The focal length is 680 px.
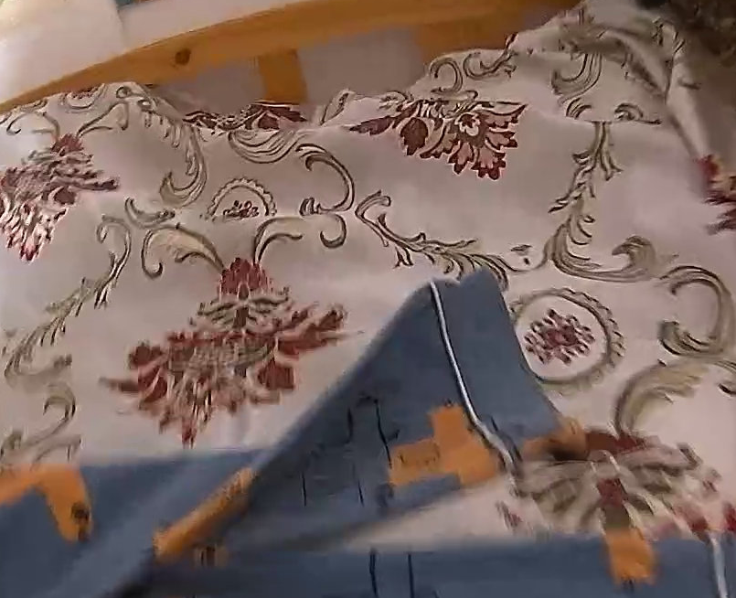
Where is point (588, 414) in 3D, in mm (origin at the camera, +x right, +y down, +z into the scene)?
(94, 46, 278)

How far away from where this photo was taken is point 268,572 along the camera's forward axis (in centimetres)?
22.7

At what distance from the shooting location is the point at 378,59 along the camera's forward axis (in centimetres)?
78.0

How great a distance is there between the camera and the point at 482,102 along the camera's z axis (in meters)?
0.510

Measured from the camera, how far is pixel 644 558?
19.5 centimetres

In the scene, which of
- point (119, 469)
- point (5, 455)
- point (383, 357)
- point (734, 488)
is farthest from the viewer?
point (5, 455)

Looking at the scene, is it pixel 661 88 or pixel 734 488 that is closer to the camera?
pixel 734 488

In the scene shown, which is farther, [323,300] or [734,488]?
[323,300]

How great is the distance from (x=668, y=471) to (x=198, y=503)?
6.93 inches

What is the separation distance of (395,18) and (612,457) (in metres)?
0.642

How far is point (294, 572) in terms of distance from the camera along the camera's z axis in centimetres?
22.7

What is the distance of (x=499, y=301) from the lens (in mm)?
330

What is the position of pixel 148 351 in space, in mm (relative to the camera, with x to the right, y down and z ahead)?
(-150, 33, 452)

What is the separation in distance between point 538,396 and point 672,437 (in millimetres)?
67

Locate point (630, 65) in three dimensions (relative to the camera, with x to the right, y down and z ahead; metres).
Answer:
(0.209, -0.195, 0.499)

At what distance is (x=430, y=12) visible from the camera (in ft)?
2.446

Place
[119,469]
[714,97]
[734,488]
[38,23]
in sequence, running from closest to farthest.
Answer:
[734,488] < [119,469] < [714,97] < [38,23]

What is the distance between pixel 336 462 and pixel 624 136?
0.305m

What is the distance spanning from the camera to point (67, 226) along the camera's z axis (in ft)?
1.778

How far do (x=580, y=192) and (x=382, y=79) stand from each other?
0.413 metres

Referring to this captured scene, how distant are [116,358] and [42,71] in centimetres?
59.9

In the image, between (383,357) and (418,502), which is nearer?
(418,502)

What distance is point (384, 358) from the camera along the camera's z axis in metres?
0.317
